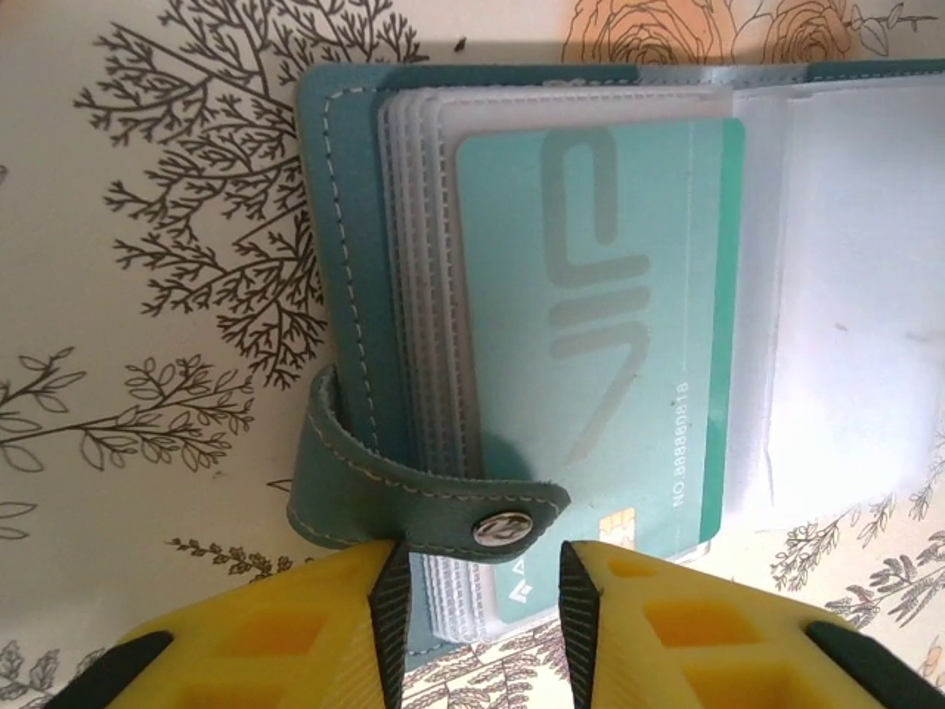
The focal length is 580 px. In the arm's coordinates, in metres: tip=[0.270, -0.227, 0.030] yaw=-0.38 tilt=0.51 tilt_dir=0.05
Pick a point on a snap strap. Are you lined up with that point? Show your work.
Snap strap: at (442, 510)
Going straight down, the gripper lands at: (488, 566)
Gap right in the picture ~ -0.008 m
Gap up in the picture ~ 0.013 m
Picture right, in the arm's axes = (cos(yaw), sin(yaw)) = (cos(-0.38), sin(-0.38)) = (0.929, -0.371)
Picture up, in the arm's axes = (-sin(yaw), cos(yaw)) = (0.371, 0.929)
Move = gap right * picture right + gap up * picture up = -0.008 * (0.929, -0.371) + 0.013 * (0.371, 0.929) = (-0.003, 0.015) m
Goal = tip + move = (0.270, -0.227) + (-0.003, 0.015) = (0.267, -0.212) m
Distance to move = sqrt((-0.003)**2 + 0.015**2) = 0.015 m
Lined up (within 0.02 m)? 0.015 < 0.02, so yes
